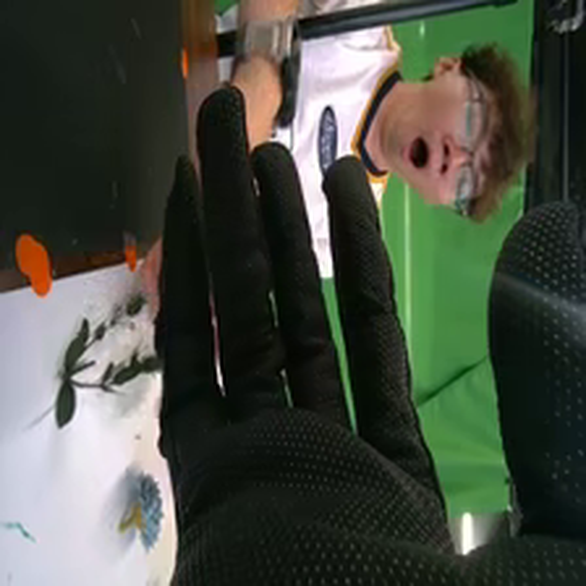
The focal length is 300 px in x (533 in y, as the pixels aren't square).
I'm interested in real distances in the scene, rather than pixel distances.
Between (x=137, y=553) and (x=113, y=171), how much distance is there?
0.17 m

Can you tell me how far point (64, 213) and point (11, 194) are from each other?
3.0cm

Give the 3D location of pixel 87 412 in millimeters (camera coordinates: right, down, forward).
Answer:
(-138, 45, 194)

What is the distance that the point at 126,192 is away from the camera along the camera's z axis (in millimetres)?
242

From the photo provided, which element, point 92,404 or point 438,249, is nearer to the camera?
point 92,404

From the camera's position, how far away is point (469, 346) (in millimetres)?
1256

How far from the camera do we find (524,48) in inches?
43.50

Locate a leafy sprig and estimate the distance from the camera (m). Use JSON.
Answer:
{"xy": [66, 404], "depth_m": 0.179}

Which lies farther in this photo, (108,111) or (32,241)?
(108,111)

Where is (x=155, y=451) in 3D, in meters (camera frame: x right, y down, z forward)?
(-0.127, 0.082, 0.266)

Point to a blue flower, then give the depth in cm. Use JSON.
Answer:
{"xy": [147, 508], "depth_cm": 23.4}

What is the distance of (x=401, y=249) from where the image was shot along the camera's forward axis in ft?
4.20

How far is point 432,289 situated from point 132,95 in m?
1.25

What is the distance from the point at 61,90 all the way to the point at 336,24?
384 mm

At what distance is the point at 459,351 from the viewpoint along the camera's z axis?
126.2 centimetres

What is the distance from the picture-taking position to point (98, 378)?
20.4 centimetres

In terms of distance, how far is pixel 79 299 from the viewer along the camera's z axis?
0.19 m

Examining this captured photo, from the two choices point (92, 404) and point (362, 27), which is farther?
point (362, 27)

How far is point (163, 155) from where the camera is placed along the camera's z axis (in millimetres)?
299
